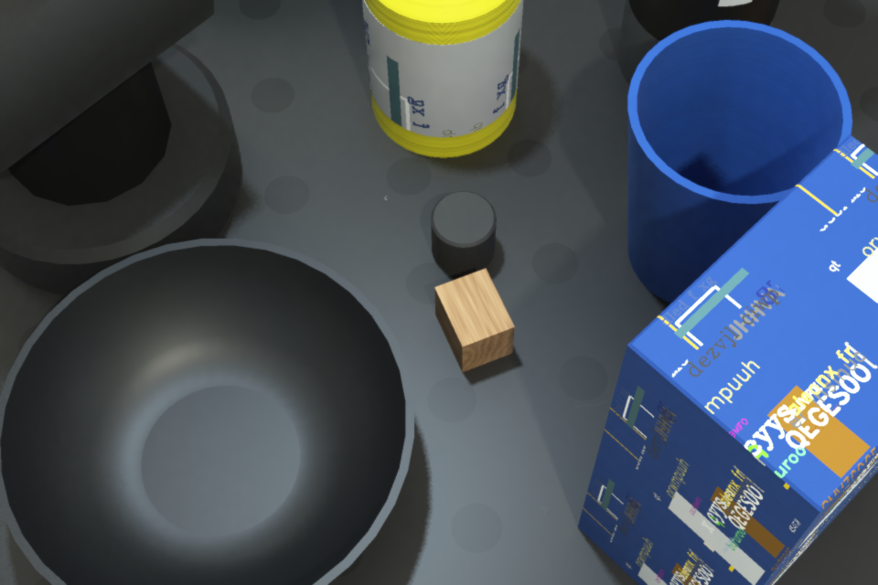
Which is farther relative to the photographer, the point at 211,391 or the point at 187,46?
the point at 187,46

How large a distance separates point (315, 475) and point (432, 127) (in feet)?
0.48

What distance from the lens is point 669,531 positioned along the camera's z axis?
16.09 inches

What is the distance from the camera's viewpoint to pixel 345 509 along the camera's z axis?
46.7 cm

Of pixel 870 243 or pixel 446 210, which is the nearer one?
pixel 870 243

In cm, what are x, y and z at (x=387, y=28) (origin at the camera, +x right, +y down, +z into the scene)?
(-1.9, -9.7, 48.9)

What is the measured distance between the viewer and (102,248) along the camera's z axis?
49.3cm

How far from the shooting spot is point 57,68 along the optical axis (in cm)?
41.5

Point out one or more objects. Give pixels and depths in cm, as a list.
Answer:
- cup [722, 139]: 50.7 cm
- cylinder [463, 232]: 50.6 cm

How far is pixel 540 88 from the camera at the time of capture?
0.57 m

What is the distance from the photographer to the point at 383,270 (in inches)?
20.75

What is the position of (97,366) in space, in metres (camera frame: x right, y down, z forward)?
(-0.126, 0.027, 0.490)

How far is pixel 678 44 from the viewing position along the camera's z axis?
0.46 meters

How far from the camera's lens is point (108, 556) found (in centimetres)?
46.0

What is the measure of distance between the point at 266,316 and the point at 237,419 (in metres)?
0.04

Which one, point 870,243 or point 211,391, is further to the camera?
point 211,391

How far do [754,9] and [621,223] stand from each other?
97 millimetres

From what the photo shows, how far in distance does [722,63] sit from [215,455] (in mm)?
232
